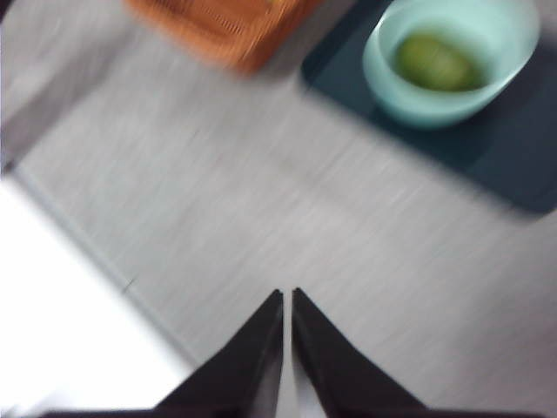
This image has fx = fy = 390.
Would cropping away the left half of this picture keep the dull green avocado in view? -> yes
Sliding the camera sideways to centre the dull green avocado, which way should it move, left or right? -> right
